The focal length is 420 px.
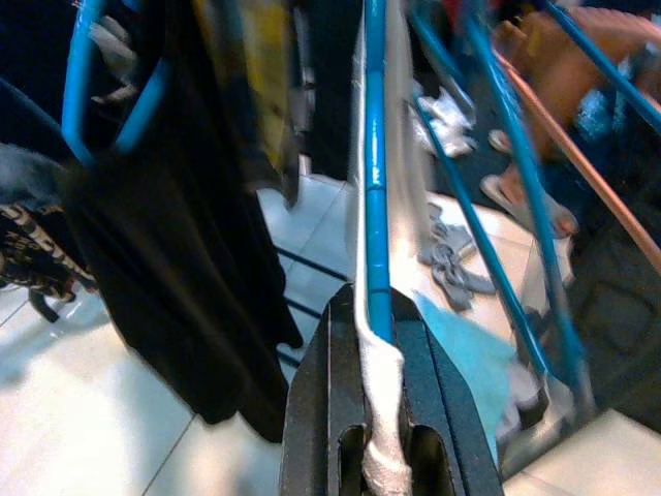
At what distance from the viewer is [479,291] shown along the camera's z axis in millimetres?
1010

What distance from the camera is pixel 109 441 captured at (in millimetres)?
829

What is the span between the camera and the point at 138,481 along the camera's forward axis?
31.03 inches

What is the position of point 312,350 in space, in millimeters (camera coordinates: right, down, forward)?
(-3, 20, 79)

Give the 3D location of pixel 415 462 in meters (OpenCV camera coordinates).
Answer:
(0.014, 0.037, 0.069)

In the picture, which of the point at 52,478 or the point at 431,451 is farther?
the point at 52,478

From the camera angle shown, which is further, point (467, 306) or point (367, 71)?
point (467, 306)

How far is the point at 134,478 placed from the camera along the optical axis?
0.79m

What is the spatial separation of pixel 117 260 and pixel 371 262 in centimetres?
25.8

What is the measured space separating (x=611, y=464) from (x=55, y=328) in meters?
1.23

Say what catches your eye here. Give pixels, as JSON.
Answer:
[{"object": "blue hanger", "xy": [372, 154]}]

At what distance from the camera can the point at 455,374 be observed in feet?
0.25

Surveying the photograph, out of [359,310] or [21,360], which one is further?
[21,360]

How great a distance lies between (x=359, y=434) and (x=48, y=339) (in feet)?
3.74

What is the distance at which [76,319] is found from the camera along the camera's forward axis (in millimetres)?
1004

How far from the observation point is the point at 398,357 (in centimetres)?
7.3

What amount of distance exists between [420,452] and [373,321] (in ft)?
0.07

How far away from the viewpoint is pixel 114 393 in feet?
2.90
